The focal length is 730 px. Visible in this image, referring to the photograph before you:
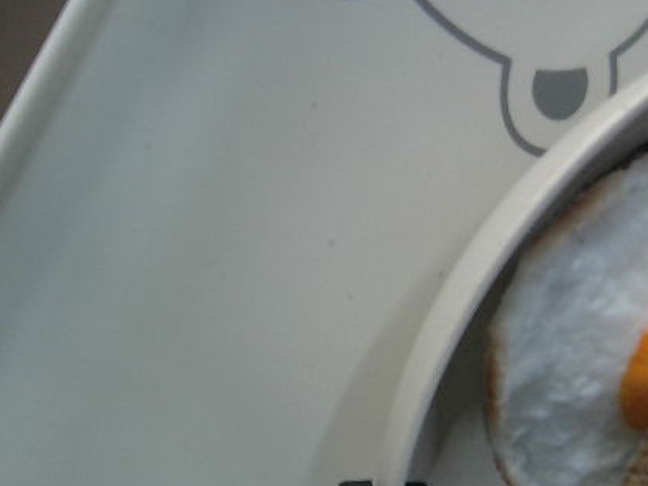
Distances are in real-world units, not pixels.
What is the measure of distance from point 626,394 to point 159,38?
0.392ft

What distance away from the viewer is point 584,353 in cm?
14.5

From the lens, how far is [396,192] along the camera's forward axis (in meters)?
0.175

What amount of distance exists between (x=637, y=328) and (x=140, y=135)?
0.108 m

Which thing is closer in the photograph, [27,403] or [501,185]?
[27,403]

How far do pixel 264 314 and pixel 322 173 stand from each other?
35 mm

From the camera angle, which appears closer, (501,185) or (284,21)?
(284,21)

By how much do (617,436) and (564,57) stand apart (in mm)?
93

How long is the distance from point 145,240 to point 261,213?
26mm

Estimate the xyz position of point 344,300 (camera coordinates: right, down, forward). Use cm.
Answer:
(0.5, 1.4, 17.6)

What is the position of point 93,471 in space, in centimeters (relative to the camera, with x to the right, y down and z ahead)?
(-5.2, 5.1, 16.1)

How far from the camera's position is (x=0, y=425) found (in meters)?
0.151

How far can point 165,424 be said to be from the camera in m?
0.165

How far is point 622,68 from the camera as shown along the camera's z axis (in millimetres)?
191

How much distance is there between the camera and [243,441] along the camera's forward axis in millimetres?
174

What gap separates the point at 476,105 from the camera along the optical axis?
0.178m

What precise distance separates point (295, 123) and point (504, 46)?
5.6 centimetres

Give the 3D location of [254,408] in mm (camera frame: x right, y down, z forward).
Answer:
(-17, 40, 173)

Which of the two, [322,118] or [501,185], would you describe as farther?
[501,185]

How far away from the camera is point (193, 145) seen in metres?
0.154

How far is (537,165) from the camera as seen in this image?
14.7 centimetres
